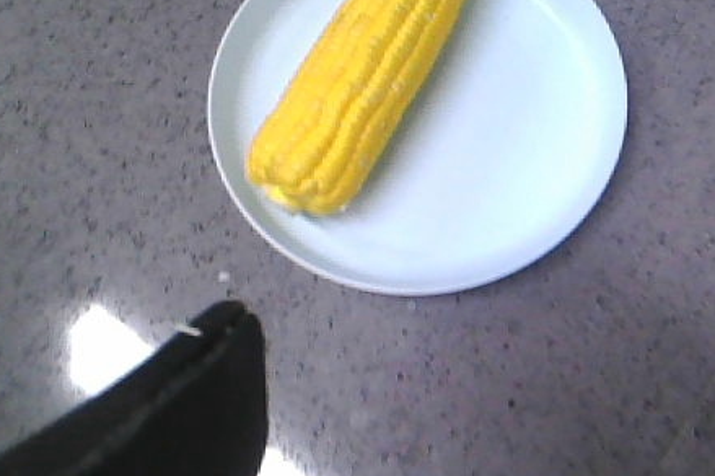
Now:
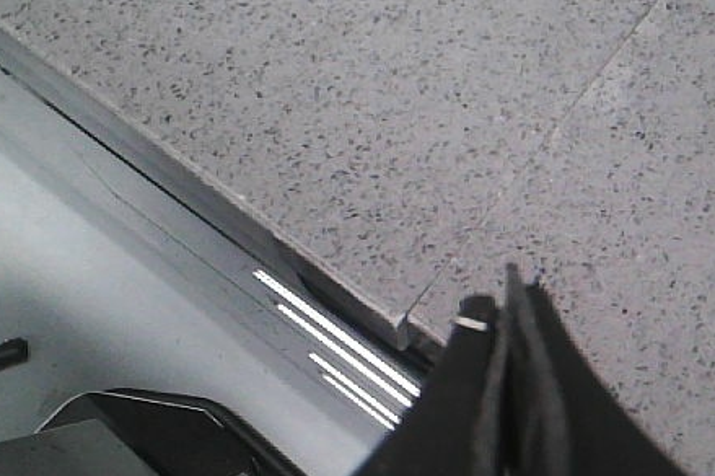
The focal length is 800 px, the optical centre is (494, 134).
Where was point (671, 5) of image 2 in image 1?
[700, 431]
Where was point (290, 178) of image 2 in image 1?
out of view
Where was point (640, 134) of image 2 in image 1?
out of view
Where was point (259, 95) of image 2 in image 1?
out of view
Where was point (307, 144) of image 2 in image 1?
out of view
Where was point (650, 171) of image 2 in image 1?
out of view
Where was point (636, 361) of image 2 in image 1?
out of view
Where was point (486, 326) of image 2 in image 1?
on the gripper
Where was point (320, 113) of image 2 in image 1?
out of view
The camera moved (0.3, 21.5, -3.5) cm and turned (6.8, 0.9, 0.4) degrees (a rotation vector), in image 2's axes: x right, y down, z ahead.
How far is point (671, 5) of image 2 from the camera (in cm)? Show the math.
Same point in image 1: (700, 431)
Lens distortion: small
With the camera's turn undone = (700, 431) rotated by (-6.8, -0.9, -0.4) degrees = (700, 542)
Shift in y = 542 − 5 = 537 px
Pixels from centre = 542 − 134 = 408 px
Depth = (focal length × move down − pixels from centre × move ahead) ÷ shift = (800 × 21.5 − 408 × (-3.5)) ÷ 537 = (17200 − (-1428)) ÷ 537 = 18628 ÷ 537 = 34.7 cm
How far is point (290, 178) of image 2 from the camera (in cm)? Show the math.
Same point in image 1: out of view, so can't triangulate
Depth by eye ≈ 30.3 cm
